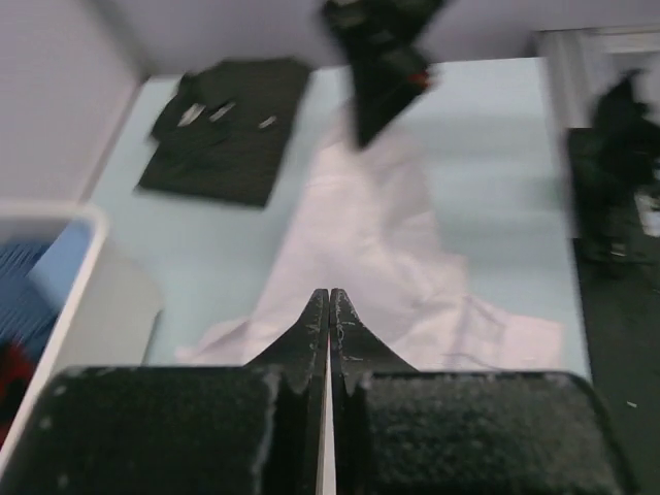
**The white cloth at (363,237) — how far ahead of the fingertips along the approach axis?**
17.4 cm.

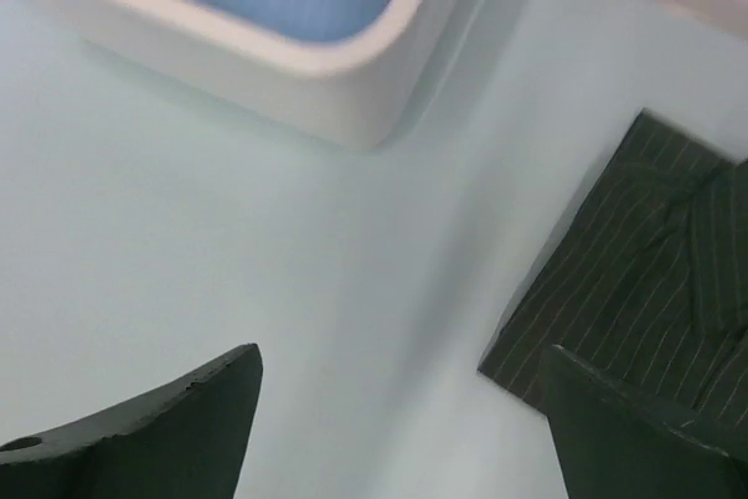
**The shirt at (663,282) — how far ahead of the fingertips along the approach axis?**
13.8 cm.

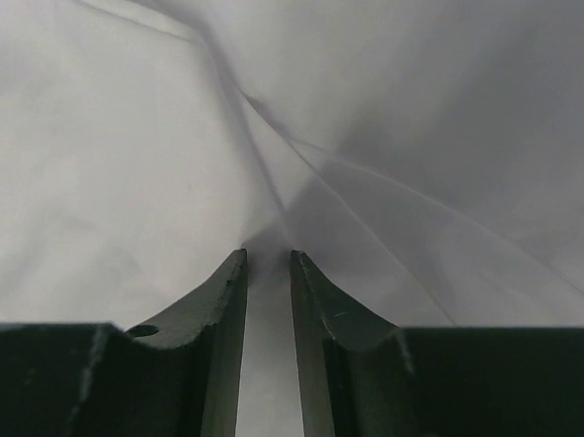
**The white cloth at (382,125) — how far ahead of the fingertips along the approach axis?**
2.2 cm.

